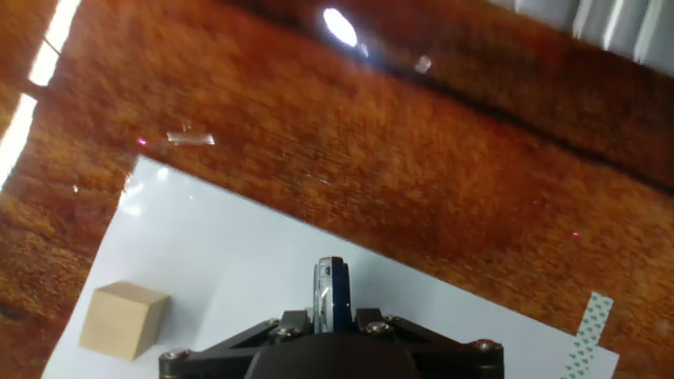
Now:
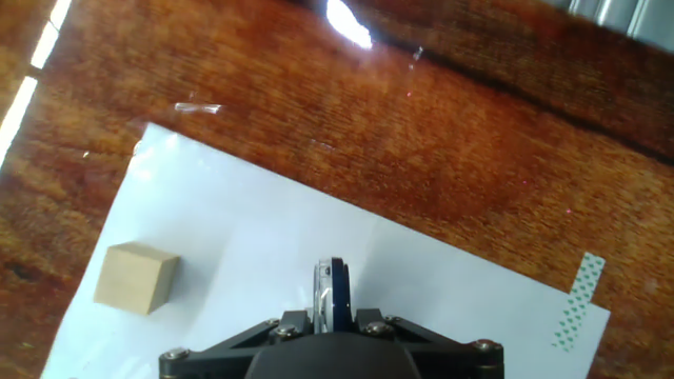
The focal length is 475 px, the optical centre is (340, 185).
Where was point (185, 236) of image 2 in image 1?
[176, 274]
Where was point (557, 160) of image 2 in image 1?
[562, 195]
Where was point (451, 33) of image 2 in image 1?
[450, 64]
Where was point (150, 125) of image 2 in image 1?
[141, 159]
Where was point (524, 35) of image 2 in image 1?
[526, 66]
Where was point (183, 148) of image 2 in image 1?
[175, 182]
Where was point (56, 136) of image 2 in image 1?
[46, 171]
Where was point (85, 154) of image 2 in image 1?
[75, 189]
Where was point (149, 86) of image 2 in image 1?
[141, 120]
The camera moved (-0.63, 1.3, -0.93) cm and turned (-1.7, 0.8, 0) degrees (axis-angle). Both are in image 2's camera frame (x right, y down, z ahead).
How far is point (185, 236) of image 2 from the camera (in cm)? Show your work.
In image 1: (176, 274)
Lens distortion: small
Without the rotation = (176, 274) rotated by (1.7, -0.8, 0) degrees = (169, 260)
Disparity in y = 260 − 236 = 24 px
Pixels from centre = 260 − 185 = 75 px
Depth = (focal length × move down − pixels from centre × move ahead) / disparity = (475 × 1.3 − 75 × (-0.93)) / 24 = (617.5 − (-69.75)) / 24 = 687.25 / 24 = 28.6 cm
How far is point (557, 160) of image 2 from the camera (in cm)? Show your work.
In image 1: (562, 195)
Lens distortion: small
Without the rotation = (562, 195) rotated by (1.7, -0.8, 0) degrees = (554, 181)
Disparity in y = 181 − 160 = 21 px
Pixels from centre = 181 − 185 = -4 px
Depth = (focal length × move down − pixels from centre × move ahead) / disparity = (475 × 1.3 − (-4) × (-0.93)) / 21 = (617.5 − 3.72) / 21 = 613.78 / 21 = 29.2 cm
